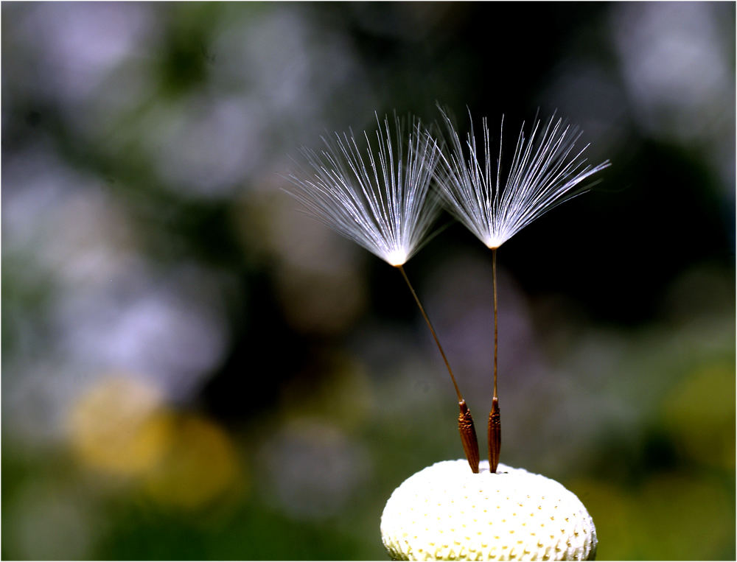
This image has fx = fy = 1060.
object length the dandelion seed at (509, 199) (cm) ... 1.9
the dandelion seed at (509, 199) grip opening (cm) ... 0.8
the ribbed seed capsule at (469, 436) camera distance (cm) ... 5.4
